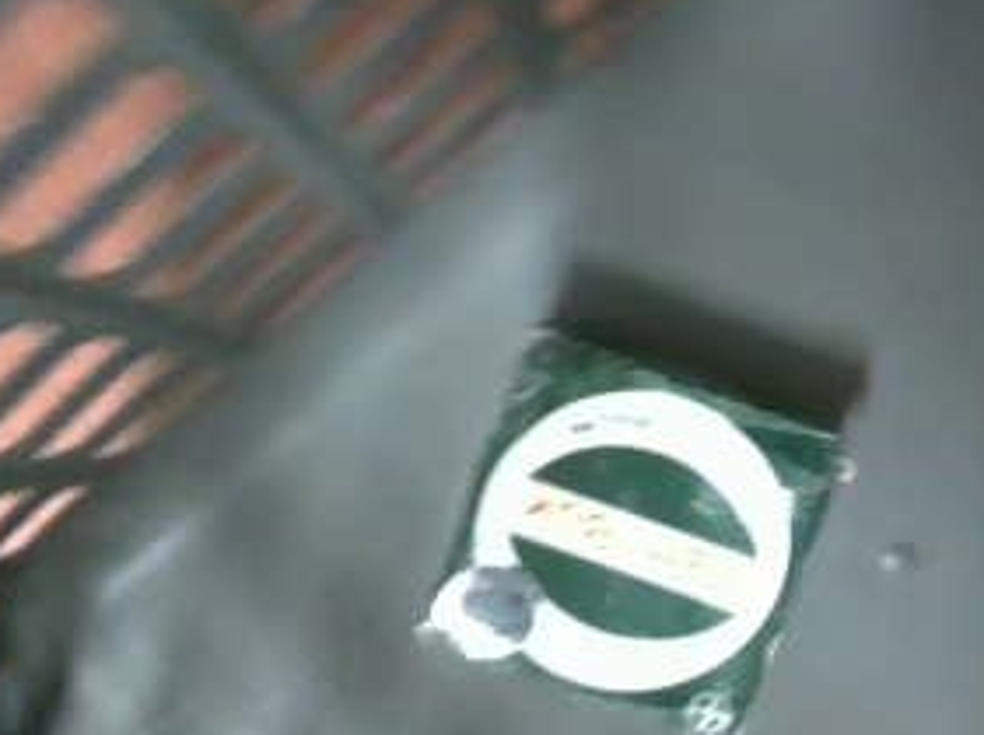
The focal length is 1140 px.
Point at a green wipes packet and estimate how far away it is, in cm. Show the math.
Pixel: (656, 484)
Endpoints: (476, 482), (786, 595)
Size in the image = sqrt((786 - 476)^2 + (595 - 482)^2) = 330 px
Physical size ≈ 6.0 cm
Depth = focal length * physical size / size in the image = 1140 * 6.0 / 330 = 20.7 cm
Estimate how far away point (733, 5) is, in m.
0.21
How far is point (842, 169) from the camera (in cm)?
22.0
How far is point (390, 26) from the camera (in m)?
0.14
